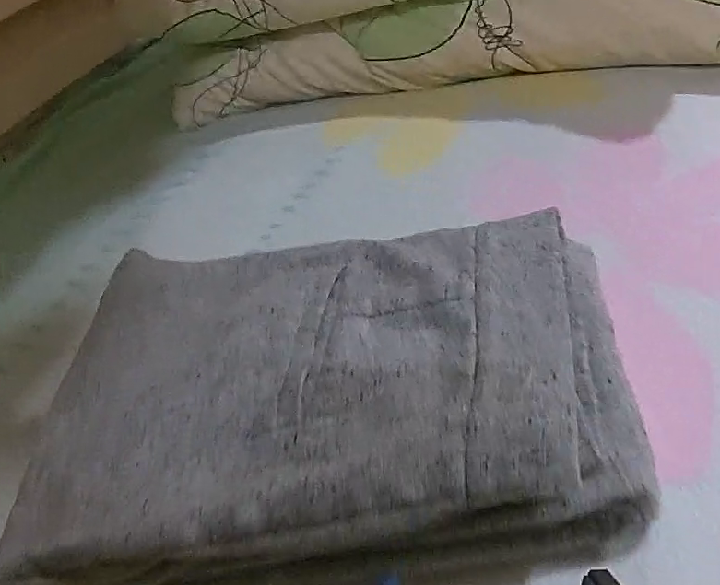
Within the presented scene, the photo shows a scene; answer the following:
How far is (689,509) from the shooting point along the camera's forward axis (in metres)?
0.217

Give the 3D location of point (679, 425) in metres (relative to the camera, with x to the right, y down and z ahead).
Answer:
(0.127, 0.051, 0.247)

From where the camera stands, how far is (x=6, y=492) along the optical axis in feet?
1.106

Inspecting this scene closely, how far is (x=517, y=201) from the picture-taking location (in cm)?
40.4

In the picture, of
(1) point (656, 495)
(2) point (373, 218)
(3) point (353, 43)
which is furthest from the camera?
(3) point (353, 43)

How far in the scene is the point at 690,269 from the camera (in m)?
0.318

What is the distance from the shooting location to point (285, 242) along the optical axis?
0.440 m

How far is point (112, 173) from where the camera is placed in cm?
65.0

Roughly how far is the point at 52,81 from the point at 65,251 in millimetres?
417

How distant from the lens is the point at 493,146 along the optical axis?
46.7 centimetres

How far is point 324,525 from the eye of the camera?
222 millimetres

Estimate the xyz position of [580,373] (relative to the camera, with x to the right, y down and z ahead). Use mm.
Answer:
(84, 30, 250)

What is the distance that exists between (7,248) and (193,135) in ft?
0.687

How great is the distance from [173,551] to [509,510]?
122 millimetres

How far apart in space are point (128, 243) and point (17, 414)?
169 mm

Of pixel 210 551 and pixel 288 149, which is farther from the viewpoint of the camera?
pixel 288 149

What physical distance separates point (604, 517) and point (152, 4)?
597mm

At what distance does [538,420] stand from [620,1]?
1.154 ft

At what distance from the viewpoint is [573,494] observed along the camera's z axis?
0.208 m

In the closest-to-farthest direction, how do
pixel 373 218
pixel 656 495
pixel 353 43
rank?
pixel 656 495, pixel 373 218, pixel 353 43

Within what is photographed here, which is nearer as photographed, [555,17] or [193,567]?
[193,567]

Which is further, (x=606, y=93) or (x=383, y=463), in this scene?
(x=606, y=93)

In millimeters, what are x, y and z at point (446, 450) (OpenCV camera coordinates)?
(30, 54, 230)
